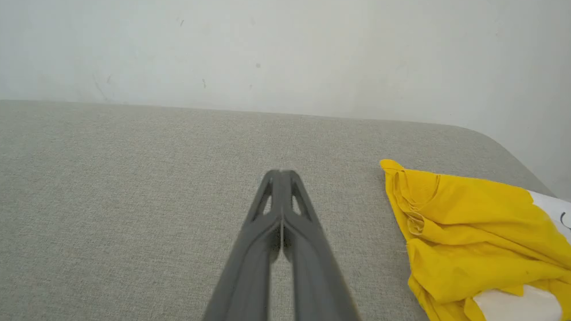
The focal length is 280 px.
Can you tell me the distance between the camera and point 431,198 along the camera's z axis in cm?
26.6

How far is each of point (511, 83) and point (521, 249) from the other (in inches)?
19.39

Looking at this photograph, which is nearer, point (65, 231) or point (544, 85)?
point (65, 231)

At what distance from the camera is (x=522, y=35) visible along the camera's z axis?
0.514 metres

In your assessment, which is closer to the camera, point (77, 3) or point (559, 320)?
point (559, 320)

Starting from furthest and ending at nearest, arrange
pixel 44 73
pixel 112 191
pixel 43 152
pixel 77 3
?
pixel 44 73
pixel 77 3
pixel 43 152
pixel 112 191

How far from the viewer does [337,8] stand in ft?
1.697

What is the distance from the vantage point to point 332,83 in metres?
0.607

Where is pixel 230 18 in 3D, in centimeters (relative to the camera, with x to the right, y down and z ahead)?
(-10.9, -28.3, 54.2)

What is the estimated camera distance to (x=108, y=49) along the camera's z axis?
60.0 cm

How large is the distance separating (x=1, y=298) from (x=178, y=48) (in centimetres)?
51.1

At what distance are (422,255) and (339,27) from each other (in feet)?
1.495

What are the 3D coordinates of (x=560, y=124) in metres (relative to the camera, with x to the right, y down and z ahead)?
(0.622, -0.080, 0.617)

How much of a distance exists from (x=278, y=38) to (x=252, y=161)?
12.68 inches

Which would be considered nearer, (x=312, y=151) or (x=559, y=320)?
(x=559, y=320)

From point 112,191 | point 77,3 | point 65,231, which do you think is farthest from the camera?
point 77,3

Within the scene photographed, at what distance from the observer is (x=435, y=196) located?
0.858 ft

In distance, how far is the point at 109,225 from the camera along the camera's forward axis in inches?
10.53

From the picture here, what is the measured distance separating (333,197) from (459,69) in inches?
17.94

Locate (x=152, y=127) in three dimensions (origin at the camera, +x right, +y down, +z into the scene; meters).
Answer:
(-0.201, -0.050, 0.423)

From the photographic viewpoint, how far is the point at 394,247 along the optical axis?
0.873ft

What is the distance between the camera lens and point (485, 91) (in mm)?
587

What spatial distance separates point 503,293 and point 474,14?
1.649ft
